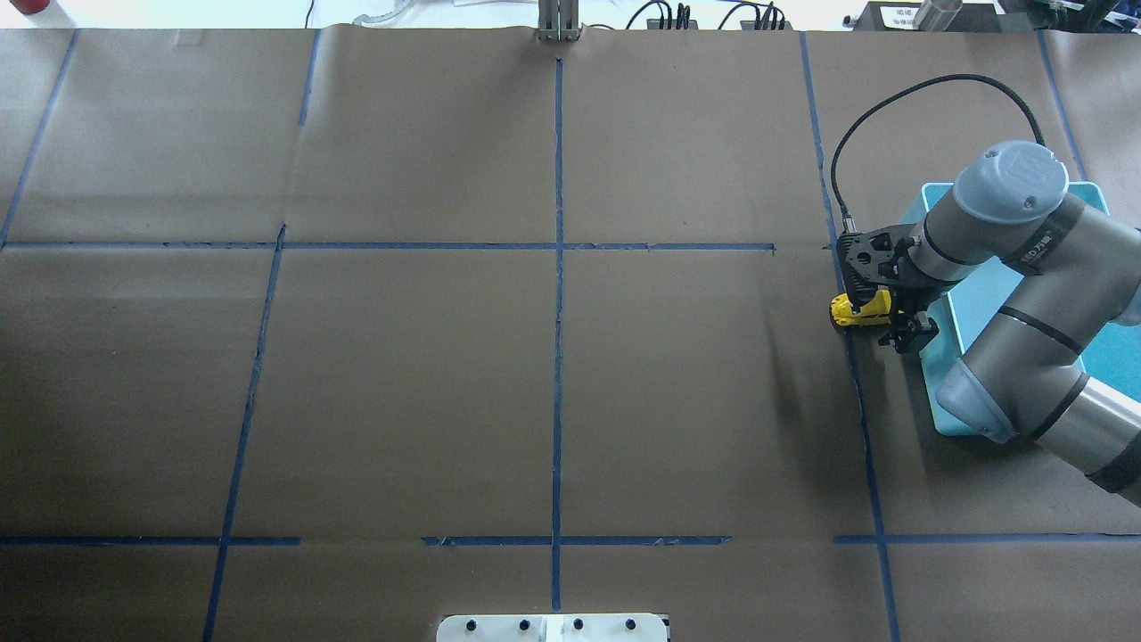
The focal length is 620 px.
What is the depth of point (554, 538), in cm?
75.8
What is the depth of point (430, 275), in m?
0.884
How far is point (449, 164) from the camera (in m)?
0.944
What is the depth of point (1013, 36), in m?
1.047
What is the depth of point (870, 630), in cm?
72.6
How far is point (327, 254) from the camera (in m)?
0.892
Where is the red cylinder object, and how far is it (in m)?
(24, 6), 1.166 m
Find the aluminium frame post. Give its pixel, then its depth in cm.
(558, 20), 99.2 cm
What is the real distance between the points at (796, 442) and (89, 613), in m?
0.866
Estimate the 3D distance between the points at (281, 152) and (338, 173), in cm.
9.8
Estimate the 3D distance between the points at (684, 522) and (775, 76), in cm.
71.8
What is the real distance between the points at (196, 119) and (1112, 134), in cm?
143.4
